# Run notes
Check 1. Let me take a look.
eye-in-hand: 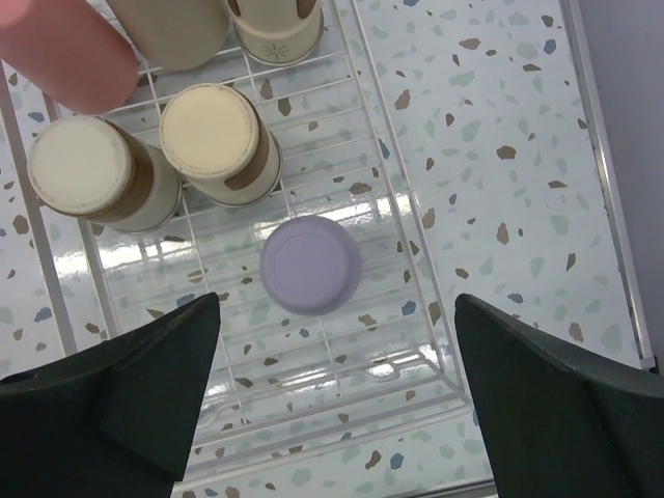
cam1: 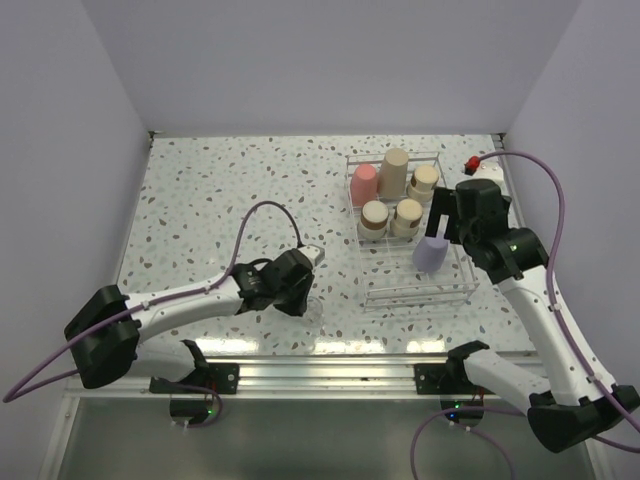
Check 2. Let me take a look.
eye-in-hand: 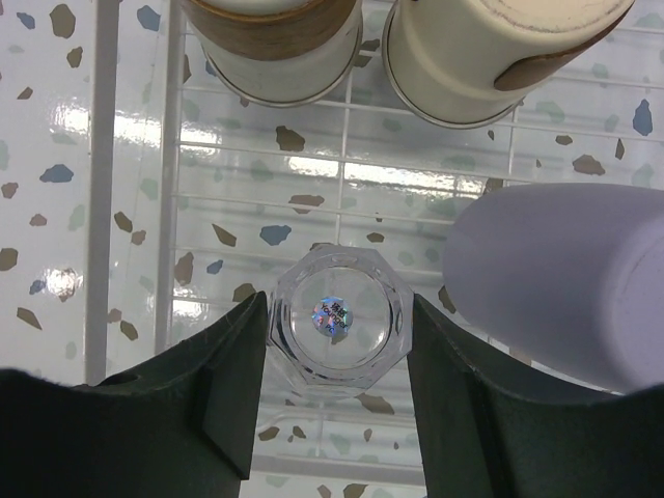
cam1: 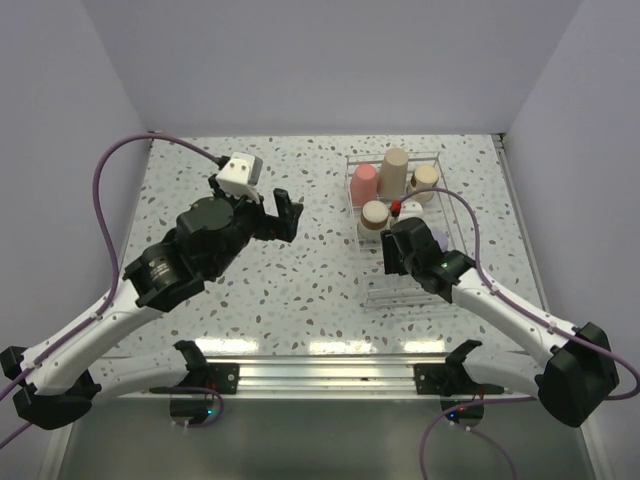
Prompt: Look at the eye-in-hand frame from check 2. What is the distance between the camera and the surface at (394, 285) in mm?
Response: 135

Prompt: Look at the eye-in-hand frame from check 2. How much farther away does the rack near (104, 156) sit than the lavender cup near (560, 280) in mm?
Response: 126

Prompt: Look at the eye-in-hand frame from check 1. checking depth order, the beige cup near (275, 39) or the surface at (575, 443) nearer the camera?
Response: surface at (575, 443)

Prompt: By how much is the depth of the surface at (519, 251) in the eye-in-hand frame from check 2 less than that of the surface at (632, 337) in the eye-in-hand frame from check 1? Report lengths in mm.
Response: 257

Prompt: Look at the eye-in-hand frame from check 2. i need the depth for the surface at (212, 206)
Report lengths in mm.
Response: 246

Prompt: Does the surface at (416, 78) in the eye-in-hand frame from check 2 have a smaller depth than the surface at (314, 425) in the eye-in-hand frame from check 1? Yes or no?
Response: Yes

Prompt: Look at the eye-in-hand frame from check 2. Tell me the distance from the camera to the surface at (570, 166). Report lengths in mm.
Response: 250

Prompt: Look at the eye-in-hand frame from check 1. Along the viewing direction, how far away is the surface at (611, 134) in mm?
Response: 432

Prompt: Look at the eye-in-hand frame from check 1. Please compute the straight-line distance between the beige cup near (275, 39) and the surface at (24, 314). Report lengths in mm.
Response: 341

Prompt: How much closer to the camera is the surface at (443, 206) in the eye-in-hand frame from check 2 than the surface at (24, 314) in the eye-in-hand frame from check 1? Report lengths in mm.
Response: 132

